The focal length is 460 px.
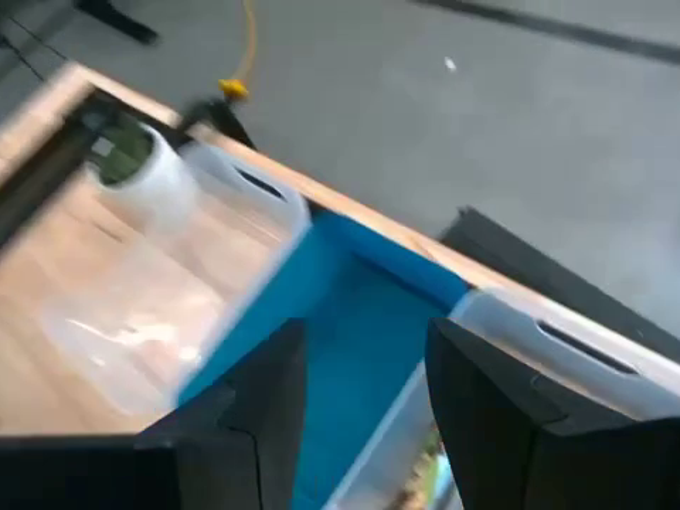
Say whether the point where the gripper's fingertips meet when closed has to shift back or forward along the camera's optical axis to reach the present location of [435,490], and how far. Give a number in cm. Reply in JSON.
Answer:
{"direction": "forward", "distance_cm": 17.5}

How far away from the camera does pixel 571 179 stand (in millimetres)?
1347

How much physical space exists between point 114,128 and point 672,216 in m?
1.342

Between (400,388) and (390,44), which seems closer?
(400,388)

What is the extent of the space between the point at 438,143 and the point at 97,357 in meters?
1.308

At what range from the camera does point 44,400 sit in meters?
0.403

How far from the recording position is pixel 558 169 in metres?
1.371

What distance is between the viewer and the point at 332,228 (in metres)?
0.353

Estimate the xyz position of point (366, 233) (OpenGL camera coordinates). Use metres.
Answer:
(0.019, 0.016, -0.334)

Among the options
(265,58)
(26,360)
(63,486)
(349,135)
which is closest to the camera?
(63,486)

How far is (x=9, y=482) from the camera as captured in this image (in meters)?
0.035

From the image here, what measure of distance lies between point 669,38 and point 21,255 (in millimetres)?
1863

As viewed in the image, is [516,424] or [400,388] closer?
[516,424]

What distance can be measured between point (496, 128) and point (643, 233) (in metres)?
0.526

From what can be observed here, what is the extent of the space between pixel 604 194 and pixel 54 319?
1.355m

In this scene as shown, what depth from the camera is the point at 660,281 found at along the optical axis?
3.809ft

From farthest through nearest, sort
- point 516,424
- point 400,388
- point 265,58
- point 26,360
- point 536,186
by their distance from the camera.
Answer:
point 265,58 → point 536,186 → point 26,360 → point 400,388 → point 516,424

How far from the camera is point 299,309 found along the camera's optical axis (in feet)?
1.222

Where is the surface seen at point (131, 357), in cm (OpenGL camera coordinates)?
(-18.7, -9.2, -40.3)

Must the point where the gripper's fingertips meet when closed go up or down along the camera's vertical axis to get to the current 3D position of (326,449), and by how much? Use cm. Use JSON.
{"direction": "down", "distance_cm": 12.2}

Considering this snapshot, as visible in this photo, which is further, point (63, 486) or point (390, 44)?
point (390, 44)

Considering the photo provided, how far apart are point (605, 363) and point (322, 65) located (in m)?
1.734

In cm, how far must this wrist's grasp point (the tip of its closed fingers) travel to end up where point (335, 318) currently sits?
26.9

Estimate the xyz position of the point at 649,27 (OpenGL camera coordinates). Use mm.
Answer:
(1018, 749, -1538)

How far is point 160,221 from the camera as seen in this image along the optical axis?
449 millimetres

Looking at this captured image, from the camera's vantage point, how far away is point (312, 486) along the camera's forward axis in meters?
0.322

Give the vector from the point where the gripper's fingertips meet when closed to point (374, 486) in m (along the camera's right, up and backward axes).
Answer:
(0.014, -0.119, -0.163)
